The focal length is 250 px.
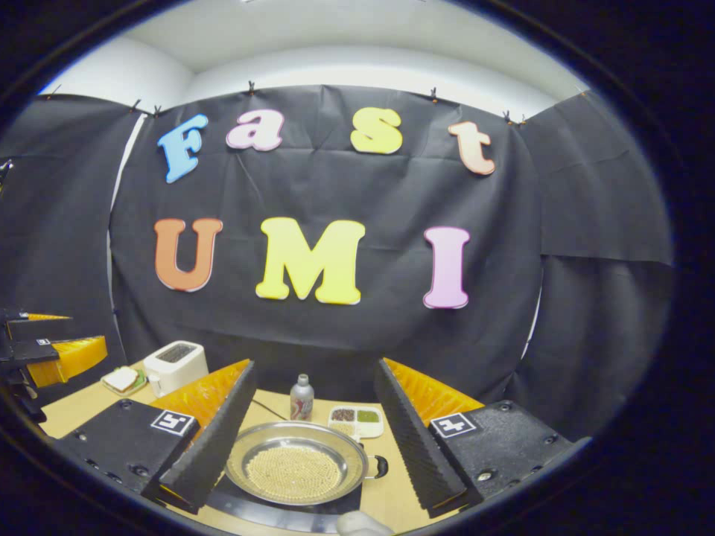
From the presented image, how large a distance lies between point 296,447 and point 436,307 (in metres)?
0.608

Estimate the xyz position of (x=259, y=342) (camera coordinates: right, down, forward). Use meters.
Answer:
(-0.333, 0.295, 0.753)

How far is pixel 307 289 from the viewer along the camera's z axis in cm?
76.3

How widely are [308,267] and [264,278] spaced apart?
0.155 m

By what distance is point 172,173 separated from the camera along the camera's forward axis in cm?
71.8

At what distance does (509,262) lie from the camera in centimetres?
73.2

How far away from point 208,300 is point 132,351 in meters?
0.627

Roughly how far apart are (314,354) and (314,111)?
1057 mm

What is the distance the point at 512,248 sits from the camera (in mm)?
730

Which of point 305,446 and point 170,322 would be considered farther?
point 170,322

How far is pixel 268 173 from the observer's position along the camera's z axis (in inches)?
30.11

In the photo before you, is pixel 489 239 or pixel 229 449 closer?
pixel 229 449

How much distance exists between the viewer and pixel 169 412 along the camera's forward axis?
0.054 m

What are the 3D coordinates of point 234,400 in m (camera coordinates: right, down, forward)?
(-0.057, 0.075, 0.090)

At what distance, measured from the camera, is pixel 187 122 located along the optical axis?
0.724 metres

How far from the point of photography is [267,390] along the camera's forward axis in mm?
766

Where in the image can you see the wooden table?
(68,414)
